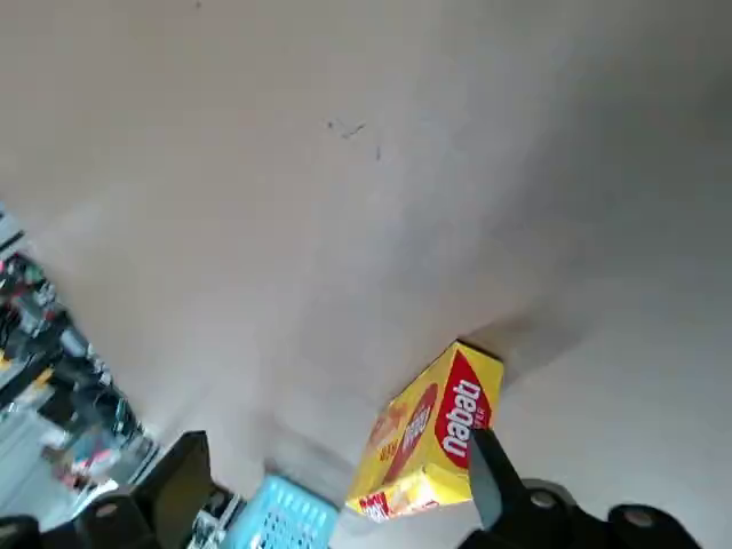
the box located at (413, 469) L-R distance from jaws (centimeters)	right by 3.6
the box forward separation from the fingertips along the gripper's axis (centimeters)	10.1
